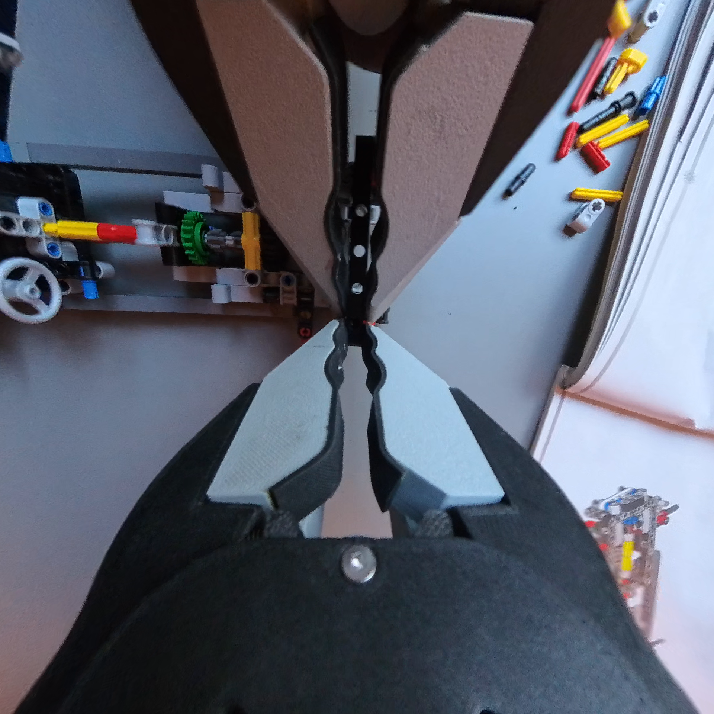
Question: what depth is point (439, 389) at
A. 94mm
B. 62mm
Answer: A. 94mm

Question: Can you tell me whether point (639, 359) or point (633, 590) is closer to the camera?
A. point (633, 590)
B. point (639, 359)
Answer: B. point (639, 359)

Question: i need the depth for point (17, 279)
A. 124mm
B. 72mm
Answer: A. 124mm

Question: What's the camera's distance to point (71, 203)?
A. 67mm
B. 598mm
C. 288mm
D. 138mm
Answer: D. 138mm

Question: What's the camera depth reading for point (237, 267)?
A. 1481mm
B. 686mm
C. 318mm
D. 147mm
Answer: D. 147mm

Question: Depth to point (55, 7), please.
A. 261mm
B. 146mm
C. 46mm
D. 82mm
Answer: B. 146mm

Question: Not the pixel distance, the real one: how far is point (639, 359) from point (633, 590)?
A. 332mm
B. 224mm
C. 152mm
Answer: C. 152mm

